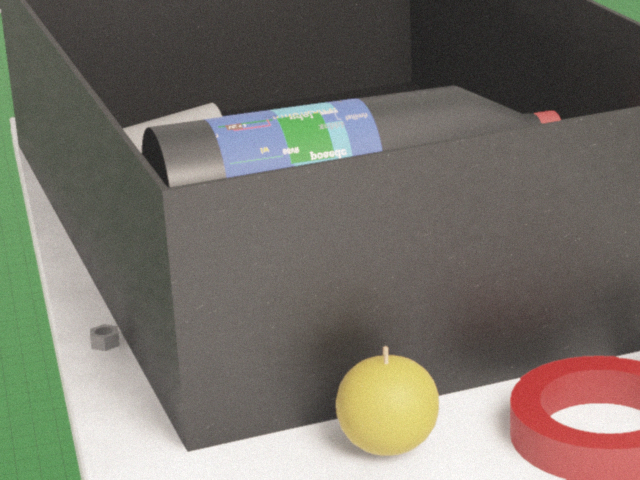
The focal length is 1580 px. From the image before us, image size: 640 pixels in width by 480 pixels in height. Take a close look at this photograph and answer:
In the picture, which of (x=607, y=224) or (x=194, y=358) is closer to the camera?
(x=194, y=358)

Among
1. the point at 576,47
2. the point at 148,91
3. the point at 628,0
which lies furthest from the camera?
the point at 628,0

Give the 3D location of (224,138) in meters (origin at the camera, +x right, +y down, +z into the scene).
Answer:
(-0.066, -0.070, 1.093)

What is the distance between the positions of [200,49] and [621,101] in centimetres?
46.8

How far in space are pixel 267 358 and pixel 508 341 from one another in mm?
161

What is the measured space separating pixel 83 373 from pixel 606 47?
46.2 centimetres

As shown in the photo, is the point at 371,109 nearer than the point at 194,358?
No

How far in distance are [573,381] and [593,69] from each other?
33.2 cm

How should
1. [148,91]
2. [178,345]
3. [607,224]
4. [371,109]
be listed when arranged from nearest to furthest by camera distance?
1. [178,345]
2. [607,224]
3. [371,109]
4. [148,91]

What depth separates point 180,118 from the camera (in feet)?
4.264

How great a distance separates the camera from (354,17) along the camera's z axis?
5.058ft

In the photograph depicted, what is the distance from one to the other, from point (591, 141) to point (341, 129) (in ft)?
0.683

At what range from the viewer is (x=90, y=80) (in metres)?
1.475

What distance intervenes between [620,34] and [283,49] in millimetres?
442

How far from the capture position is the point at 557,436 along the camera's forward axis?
2.972 ft

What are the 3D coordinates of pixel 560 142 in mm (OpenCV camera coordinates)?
(147, -59, 966)

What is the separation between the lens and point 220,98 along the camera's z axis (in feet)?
5.004

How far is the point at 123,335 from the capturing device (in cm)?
110.3

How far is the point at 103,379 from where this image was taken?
104.7cm

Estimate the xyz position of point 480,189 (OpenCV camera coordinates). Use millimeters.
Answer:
(97, -31, 959)

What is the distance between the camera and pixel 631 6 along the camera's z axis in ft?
17.043

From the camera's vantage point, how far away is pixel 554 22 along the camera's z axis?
1.268 metres

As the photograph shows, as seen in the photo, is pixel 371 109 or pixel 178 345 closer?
pixel 178 345
